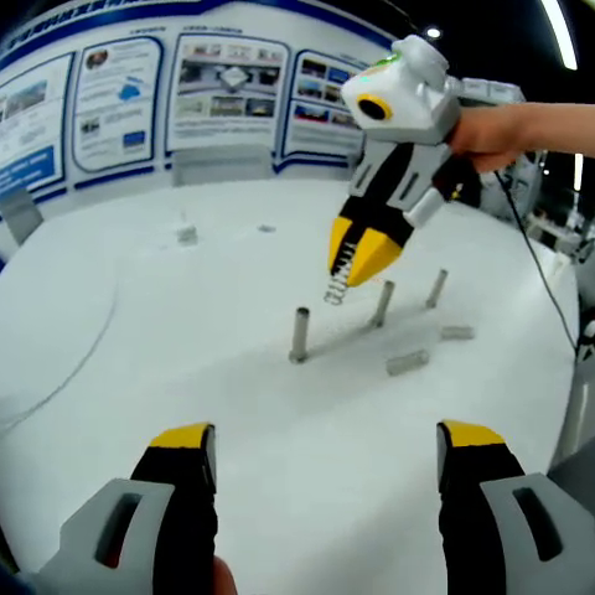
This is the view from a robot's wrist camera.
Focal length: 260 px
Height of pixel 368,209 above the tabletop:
144 mm
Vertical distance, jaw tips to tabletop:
79 mm
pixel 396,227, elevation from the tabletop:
142 mm
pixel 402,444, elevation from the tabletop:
0 mm
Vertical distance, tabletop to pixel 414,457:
0 mm
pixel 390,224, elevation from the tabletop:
143 mm
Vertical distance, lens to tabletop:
192 mm
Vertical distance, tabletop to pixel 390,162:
185 mm
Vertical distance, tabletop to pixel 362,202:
147 mm
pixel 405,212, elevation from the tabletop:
155 mm
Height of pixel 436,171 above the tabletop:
189 mm
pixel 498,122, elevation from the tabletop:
254 mm
